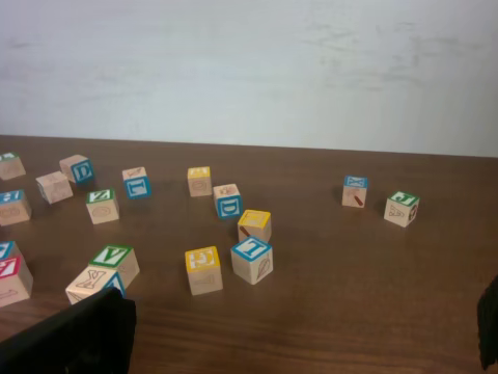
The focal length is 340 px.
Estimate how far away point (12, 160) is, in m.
0.520
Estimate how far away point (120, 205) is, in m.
0.462
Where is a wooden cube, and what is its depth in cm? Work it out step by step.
Pixel: (203, 266)
Opposite edges: (200, 249), (208, 292)
Apparent span = √((208 - 200)² + (292 - 249)²) = 44 px
Actual span ≈ 4.2 cm
Depth = focal length × actual span / apparent span = 340 × 4.2 / 44 = 32.5 cm
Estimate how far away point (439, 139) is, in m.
0.617
